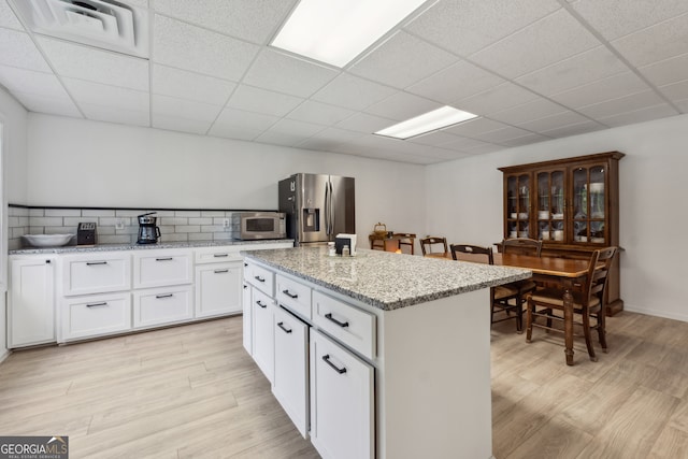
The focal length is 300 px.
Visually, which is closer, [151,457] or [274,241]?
[151,457]

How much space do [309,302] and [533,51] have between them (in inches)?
86.4

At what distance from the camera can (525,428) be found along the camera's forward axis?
5.51 feet

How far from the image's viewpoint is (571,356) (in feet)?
7.72

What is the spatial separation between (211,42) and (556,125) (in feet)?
12.4

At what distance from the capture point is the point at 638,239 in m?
3.67

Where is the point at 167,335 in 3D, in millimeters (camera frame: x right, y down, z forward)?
(-1804, 1085, 3107)

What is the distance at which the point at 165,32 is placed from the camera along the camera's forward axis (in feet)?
6.01

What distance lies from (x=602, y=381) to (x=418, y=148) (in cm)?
360

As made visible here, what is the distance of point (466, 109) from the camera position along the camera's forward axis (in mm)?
3111

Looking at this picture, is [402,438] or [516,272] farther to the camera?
[516,272]

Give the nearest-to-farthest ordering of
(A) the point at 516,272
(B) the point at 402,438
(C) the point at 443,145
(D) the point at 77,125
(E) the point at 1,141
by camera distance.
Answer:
(B) the point at 402,438 → (A) the point at 516,272 → (E) the point at 1,141 → (D) the point at 77,125 → (C) the point at 443,145

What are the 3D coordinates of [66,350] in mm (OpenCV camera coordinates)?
(-2508, 1096, 2750)

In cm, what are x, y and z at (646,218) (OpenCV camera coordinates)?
(357, -13, 359)

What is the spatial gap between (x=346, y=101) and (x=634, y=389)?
3.09 m

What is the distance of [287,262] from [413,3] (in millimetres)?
1584

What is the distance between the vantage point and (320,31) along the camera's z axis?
6.19ft

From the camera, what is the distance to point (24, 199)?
3072 mm

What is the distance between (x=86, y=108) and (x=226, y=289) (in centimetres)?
233

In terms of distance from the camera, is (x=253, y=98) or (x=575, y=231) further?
(x=575, y=231)

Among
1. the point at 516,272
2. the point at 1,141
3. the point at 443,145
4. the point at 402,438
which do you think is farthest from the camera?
the point at 443,145

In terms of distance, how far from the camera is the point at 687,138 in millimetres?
3305

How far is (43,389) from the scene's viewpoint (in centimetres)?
210
